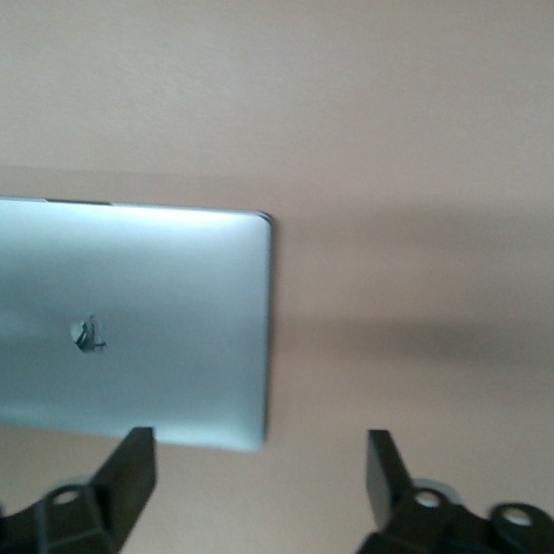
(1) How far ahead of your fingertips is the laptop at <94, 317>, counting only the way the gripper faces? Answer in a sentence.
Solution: I'd say 21.7 cm.
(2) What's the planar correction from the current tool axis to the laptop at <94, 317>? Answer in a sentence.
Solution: That's 15.4 cm left and 0.6 cm up.
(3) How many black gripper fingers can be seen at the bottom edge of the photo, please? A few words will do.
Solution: Two gripper fingers
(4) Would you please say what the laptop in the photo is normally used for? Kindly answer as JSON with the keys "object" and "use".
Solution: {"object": "laptop", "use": "portable computing, such as working, browsing the web and writing"}
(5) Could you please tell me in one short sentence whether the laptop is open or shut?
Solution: The laptop is shut.
